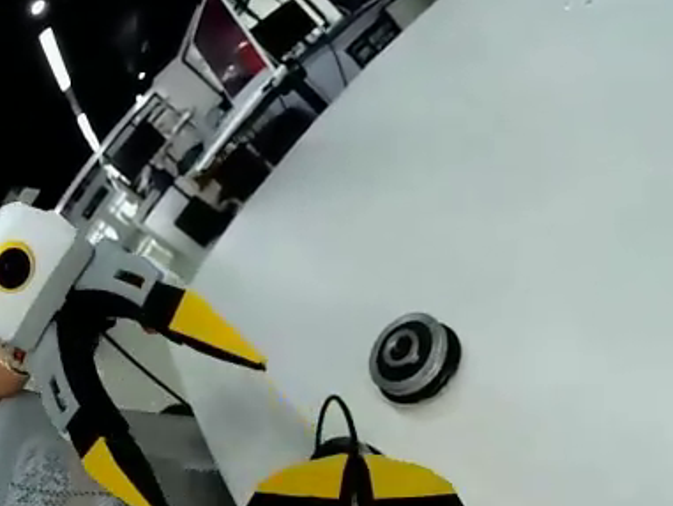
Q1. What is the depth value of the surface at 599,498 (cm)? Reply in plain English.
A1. From the lens, the surface at 599,498 is about 8.1 centimetres away.

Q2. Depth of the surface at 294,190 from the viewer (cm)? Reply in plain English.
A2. The estimated depth of the surface at 294,190 from the camera is 48.5 centimetres.

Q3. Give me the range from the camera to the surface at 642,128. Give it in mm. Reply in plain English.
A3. The surface at 642,128 lies at roughly 155 millimetres from the camera.

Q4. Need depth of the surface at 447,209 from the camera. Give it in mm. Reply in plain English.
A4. From the viewpoint of this photo, the surface at 447,209 is 239 millimetres away.

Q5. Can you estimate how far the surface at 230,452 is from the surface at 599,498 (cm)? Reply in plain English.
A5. Measured in 3D, the distance from the surface at 599,498 to the surface at 230,452 is 23.4 centimetres.

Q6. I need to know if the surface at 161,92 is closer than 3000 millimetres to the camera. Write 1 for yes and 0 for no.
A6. 0

